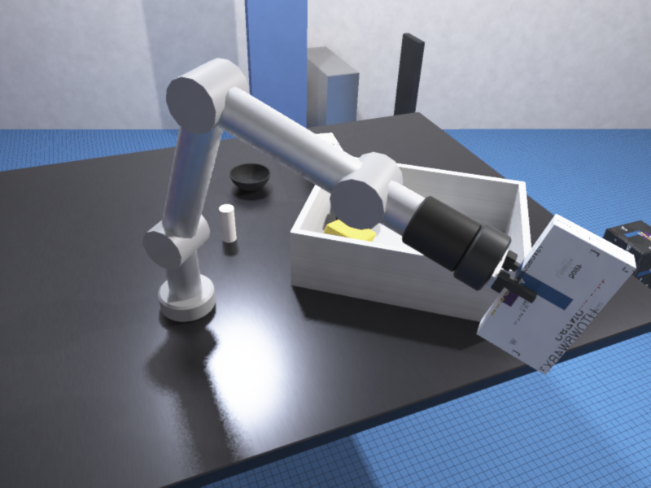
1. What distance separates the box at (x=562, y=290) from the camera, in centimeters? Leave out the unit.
60.0
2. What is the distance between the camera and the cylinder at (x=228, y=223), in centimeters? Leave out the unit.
105.1
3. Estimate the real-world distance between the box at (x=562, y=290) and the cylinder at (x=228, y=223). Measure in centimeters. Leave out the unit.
65.0
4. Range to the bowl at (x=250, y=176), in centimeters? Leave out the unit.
127.8
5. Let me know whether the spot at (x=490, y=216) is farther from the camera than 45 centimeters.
yes
